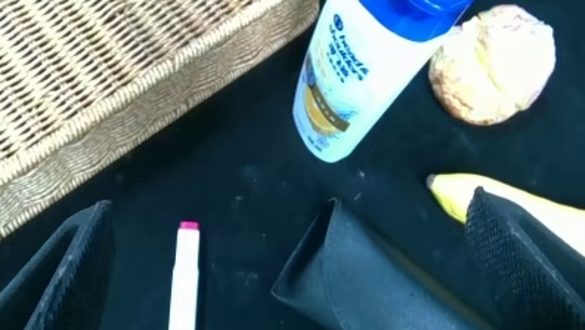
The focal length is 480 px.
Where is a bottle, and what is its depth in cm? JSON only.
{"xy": [395, 6], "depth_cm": 18.0}
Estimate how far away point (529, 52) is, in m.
0.299
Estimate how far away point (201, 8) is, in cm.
33.5
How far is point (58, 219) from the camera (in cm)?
30.4
